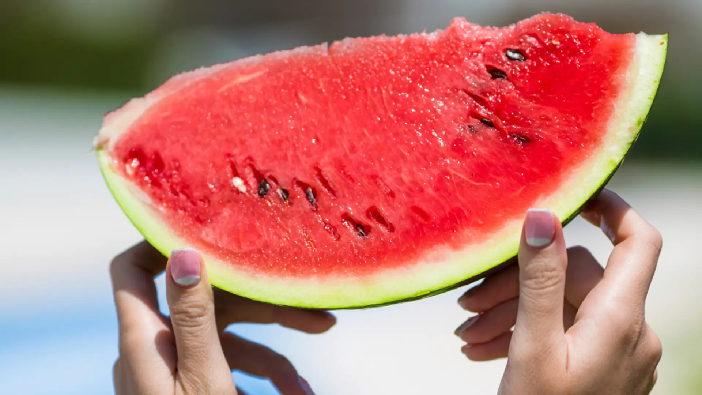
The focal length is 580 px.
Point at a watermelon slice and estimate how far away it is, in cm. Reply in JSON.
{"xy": [377, 153], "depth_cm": 25.4}
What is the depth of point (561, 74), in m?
0.253
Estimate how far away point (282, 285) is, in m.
0.237
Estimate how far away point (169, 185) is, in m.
0.255
